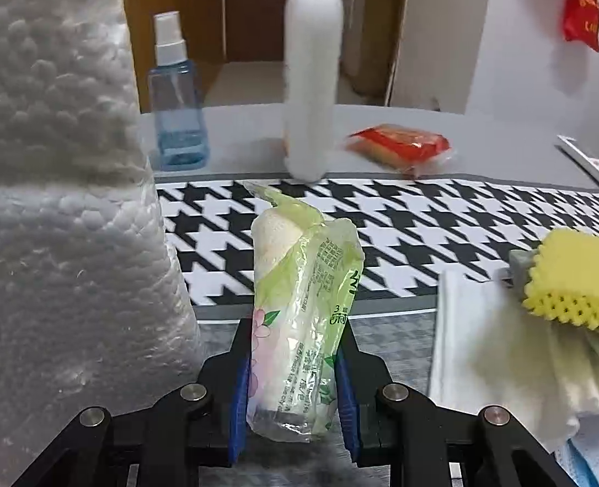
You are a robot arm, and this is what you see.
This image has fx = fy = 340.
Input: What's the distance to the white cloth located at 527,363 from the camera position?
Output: 14.4 centimeters
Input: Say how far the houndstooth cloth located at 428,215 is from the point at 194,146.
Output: 19.3 centimeters
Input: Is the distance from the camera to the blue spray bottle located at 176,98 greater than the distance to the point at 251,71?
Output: No
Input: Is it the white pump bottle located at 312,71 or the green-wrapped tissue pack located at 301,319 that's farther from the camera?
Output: The white pump bottle
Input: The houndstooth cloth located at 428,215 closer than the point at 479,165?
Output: Yes
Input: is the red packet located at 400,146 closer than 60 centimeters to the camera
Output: Yes
